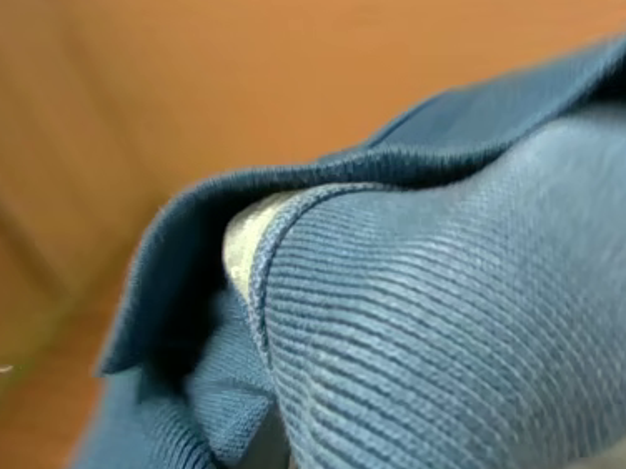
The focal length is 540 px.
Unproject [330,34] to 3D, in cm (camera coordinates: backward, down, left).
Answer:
(-30.3, -11.3, -1.0)

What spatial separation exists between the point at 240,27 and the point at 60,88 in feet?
0.533

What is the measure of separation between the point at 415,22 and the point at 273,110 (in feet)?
0.402

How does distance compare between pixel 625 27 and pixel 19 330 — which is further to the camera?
pixel 19 330

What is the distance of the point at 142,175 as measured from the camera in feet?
1.567

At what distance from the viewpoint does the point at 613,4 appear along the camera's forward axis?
0.755ft

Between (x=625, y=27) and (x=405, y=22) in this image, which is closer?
(x=625, y=27)

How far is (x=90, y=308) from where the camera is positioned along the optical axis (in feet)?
1.392

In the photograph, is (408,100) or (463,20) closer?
(463,20)

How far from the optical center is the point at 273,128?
379 mm

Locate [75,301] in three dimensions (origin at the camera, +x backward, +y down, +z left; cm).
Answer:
(-43.5, 5.2, 18.3)

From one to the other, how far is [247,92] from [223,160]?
0.081m

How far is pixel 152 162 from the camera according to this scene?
469 millimetres

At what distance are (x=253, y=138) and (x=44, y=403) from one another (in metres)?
0.224

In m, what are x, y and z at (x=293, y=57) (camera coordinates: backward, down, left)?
(-0.326, -0.107, 0.011)

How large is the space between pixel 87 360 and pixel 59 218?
115 millimetres

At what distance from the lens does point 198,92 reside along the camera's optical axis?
0.381m

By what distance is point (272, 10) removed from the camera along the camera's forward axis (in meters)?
0.308

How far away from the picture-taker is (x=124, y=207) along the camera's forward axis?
471 millimetres

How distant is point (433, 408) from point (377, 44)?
0.876ft

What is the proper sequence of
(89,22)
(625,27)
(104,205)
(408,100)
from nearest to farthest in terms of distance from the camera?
(625,27), (408,100), (89,22), (104,205)

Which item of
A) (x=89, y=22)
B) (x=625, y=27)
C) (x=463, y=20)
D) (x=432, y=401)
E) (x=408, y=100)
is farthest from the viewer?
(x=89, y=22)

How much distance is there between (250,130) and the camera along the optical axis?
39.1cm
